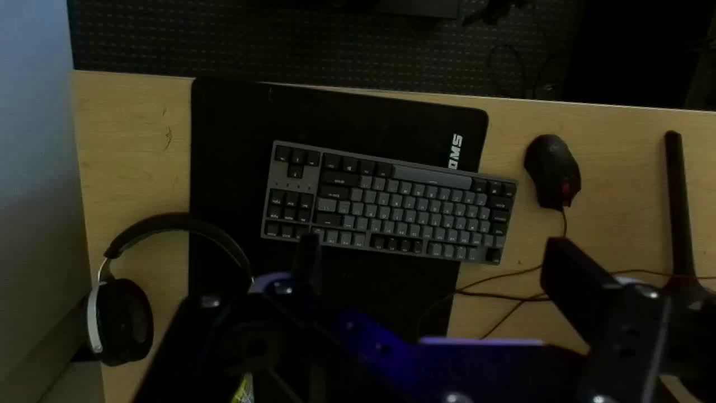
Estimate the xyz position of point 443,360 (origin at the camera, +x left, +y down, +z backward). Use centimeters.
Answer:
(-1.7, 3.1, -8.2)

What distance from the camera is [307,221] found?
54.6cm

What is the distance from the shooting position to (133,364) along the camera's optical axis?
594mm

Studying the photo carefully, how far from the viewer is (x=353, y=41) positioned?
1.377 m

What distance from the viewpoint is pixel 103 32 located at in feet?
4.173

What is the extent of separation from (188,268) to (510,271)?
0.481 meters

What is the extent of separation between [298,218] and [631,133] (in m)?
0.509

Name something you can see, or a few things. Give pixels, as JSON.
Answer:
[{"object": "can", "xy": [243, 389]}]

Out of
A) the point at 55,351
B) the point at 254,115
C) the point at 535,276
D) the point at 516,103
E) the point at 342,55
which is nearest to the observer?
the point at 254,115

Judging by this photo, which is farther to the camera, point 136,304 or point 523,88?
point 523,88

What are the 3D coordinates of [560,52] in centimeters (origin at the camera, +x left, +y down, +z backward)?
(-72.5, -54.3, -148.0)

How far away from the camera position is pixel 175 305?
58.0 cm

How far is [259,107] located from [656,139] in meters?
0.587

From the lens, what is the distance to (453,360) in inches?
3.44

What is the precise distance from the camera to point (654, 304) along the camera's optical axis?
110mm

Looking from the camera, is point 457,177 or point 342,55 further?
point 342,55

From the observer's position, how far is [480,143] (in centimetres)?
58.2

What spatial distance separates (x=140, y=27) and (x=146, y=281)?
1.050 metres
